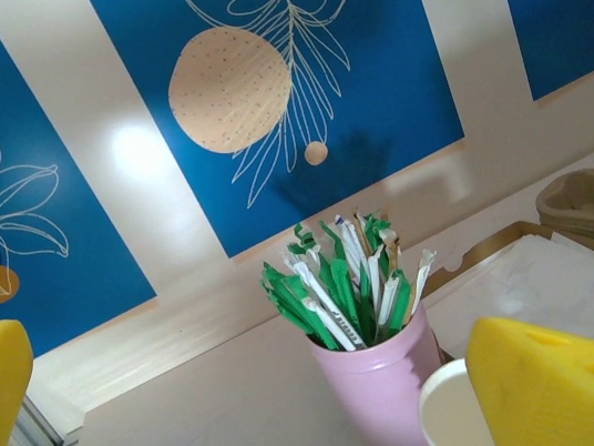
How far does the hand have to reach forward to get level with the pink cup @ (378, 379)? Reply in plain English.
Along the tool axis, the pink cup @ (378, 379) sits beyond the tool tip by 18.3 cm.

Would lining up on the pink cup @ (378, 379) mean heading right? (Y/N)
Y

